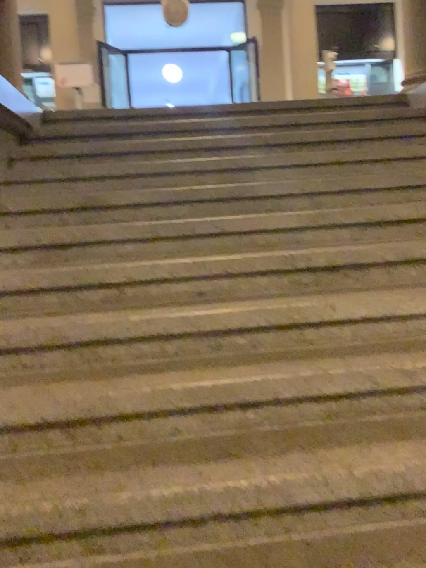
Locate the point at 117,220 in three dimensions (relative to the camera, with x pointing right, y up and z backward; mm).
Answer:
(-430, 286, -2977)

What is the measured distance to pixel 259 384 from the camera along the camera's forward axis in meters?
1.93

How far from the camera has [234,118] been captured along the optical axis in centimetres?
411

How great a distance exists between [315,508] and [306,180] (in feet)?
6.23

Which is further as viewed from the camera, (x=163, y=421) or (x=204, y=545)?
(x=163, y=421)

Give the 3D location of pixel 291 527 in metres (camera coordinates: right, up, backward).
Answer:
(0.19, -0.58, -1.61)

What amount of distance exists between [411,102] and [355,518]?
3.16m

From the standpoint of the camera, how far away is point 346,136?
3762 mm

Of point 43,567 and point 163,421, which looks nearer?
point 43,567

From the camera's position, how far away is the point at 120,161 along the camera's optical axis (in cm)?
360

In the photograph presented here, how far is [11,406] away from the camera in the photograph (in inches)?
74.2

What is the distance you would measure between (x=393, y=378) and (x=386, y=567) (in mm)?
656

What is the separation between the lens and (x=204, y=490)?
63.0 inches

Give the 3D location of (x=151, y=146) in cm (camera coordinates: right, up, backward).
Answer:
(-36, 80, -380)

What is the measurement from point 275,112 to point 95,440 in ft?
9.58

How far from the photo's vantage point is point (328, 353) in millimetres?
2099

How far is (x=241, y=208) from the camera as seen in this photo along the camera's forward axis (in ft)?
10.0

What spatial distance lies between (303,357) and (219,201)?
124 centimetres

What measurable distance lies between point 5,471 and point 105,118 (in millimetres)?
3032

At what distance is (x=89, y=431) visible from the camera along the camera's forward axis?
74.1 inches
